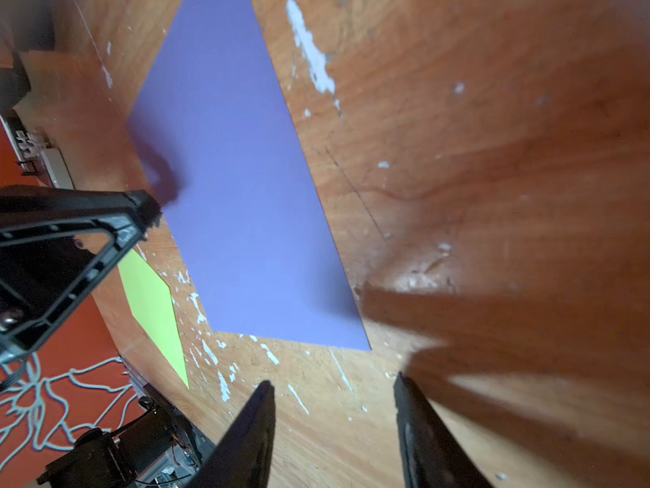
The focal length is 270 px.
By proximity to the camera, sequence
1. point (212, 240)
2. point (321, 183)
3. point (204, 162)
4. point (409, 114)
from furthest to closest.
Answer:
1. point (212, 240)
2. point (204, 162)
3. point (321, 183)
4. point (409, 114)

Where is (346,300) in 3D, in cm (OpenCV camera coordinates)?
(0.9, 2.0, 10.7)

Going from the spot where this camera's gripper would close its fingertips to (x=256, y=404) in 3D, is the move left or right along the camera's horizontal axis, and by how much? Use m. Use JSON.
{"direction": "left", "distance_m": 0.024}

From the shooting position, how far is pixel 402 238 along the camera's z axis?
0.272ft

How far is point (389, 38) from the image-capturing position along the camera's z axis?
67 mm

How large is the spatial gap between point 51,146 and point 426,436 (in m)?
0.515

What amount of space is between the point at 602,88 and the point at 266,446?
0.376 ft

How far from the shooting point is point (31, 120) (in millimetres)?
397

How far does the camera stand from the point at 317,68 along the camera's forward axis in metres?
0.082

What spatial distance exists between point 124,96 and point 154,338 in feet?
0.913

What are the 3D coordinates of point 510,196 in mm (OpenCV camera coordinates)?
(43, -10, 61)

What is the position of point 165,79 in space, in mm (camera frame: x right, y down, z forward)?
(-79, -77, 138)

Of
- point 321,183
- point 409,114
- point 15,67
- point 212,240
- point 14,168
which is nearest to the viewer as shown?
point 409,114

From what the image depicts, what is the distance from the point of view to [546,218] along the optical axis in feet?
0.190

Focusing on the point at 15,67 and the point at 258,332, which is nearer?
the point at 258,332

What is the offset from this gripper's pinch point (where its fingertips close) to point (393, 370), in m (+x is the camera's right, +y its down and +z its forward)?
(0.022, -0.004, 0.008)

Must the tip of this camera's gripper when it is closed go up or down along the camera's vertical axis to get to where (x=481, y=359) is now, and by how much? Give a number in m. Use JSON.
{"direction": "up", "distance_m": 0.017}

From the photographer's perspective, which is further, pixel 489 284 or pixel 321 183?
pixel 321 183

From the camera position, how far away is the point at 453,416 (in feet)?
0.302

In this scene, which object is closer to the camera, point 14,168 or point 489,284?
point 489,284

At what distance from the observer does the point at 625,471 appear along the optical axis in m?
0.064

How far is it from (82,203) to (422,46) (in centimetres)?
17.4

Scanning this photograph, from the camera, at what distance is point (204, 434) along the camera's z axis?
363 millimetres

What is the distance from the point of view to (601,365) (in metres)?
0.060

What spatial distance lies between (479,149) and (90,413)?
35.50 inches

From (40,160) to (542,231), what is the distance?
522mm

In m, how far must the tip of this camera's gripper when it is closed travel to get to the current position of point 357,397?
0.033
